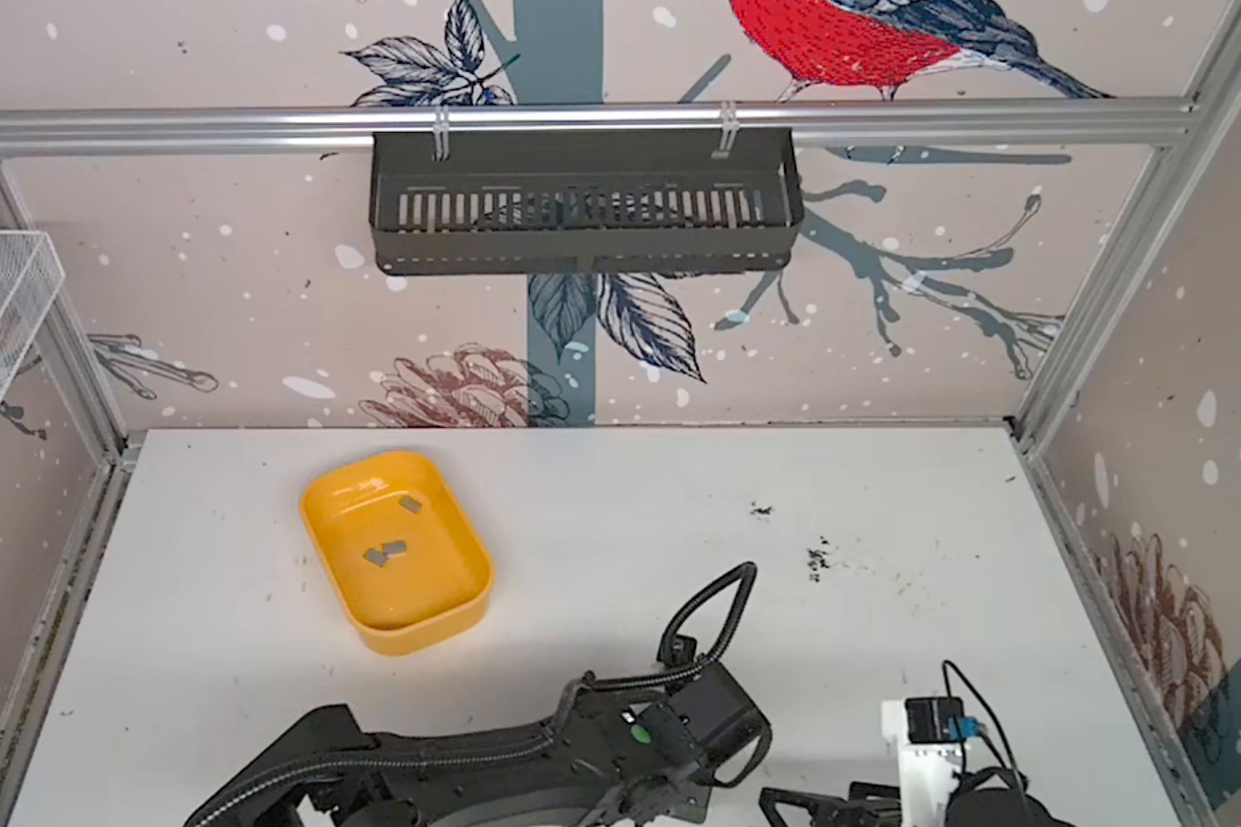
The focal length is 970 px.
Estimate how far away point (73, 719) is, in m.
0.985
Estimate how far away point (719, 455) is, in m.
1.237
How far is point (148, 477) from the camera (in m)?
1.204
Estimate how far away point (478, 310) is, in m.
1.144
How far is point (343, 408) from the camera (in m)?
1.259
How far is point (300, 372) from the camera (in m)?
1.209
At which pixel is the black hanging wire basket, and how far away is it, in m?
(488, 201), 1.080 m
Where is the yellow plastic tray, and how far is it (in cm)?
(409, 569), 110.2 cm
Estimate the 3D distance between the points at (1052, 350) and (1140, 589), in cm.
31.0
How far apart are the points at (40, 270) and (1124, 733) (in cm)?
115.2
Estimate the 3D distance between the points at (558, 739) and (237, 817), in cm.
19.6
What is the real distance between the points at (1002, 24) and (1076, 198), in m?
0.227
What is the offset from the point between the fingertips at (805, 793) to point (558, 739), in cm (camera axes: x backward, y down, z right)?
14.4, -7.4, -19.5
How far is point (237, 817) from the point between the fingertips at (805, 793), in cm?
44.0
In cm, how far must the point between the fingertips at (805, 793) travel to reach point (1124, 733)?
45.6
